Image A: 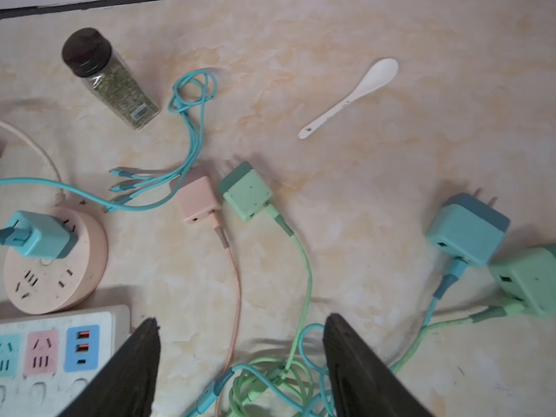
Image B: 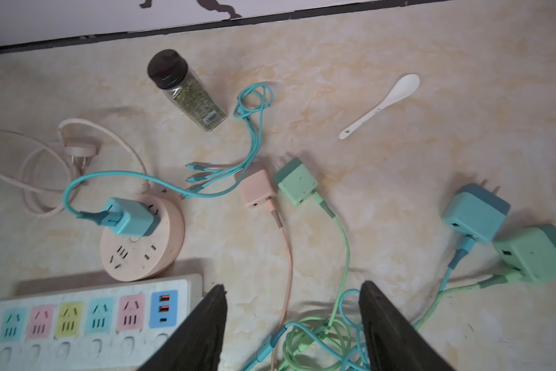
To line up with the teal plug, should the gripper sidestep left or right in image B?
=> left
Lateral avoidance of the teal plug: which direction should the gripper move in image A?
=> right
